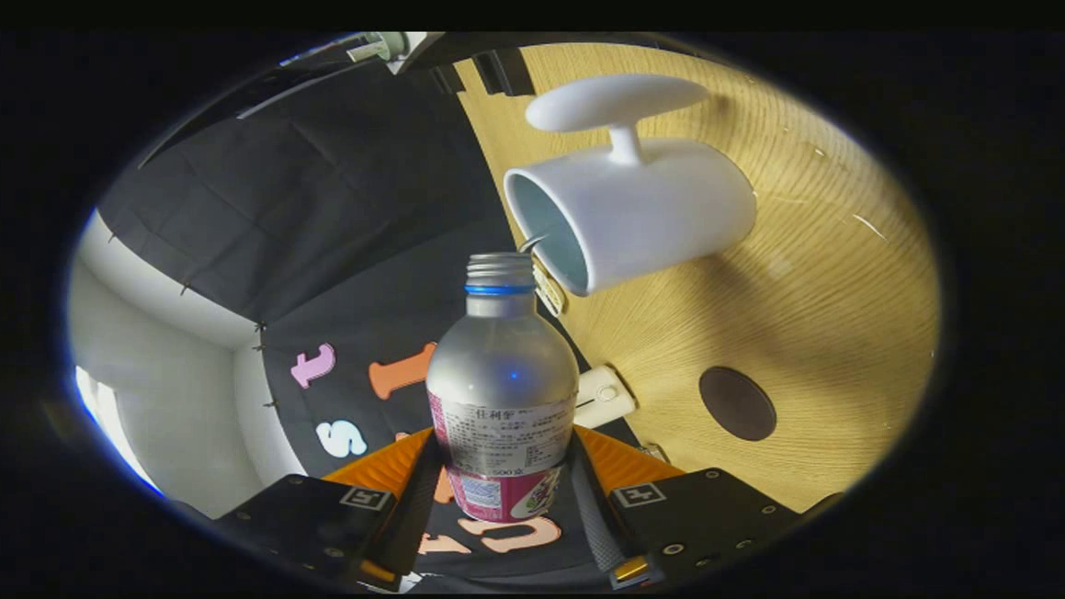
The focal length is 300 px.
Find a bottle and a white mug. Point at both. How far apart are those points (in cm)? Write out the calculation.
Bottle: at (504, 371), depth ≈ 9.5 cm
White mug: at (635, 206), depth ≈ 8.7 cm
Difference across the image ≈ 7.8 cm
Depth difference = 9.5 - 8.7 = 0.8 cm
Total distance = √(difference across the image² + depth difference²) = √(7.8² + 0.8²) = 7.8 cm
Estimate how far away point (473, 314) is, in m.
0.11
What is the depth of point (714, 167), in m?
0.08
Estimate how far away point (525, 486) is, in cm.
10.5
